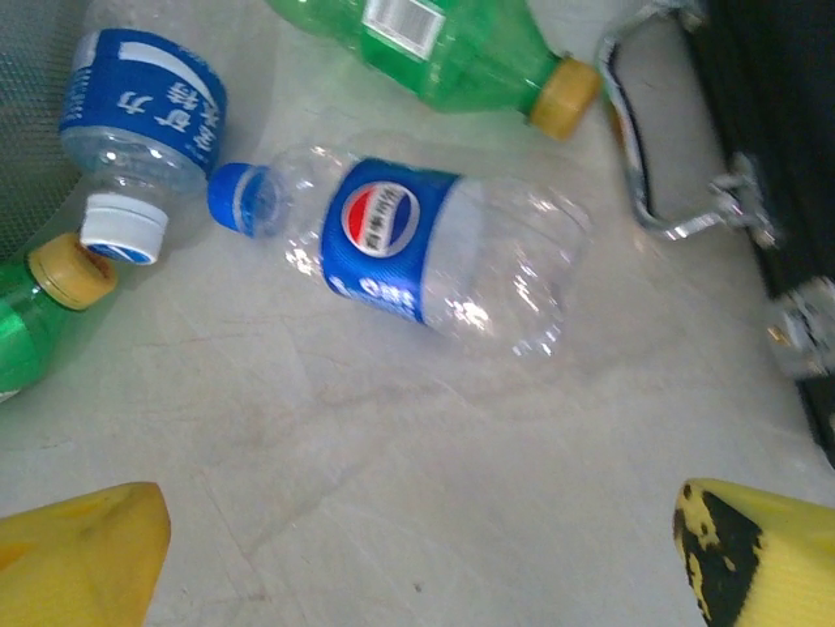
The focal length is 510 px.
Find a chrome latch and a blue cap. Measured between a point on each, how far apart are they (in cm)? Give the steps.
Chrome latch: pixel (801, 316), depth ≈ 16.5 cm
Blue cap: pixel (232, 186), depth ≈ 21.5 cm
Gap across the image ≈ 20.9 cm
Depth gap = 21.5 - 16.5 = 5.0 cm
Distance = √(gap across the image² + depth gap²) = √(20.9² + 5.0²) = 21.5 cm
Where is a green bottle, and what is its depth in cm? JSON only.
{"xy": [471, 55], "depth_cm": 20.4}
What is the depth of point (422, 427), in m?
0.213
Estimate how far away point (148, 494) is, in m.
0.088
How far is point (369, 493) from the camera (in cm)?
21.0
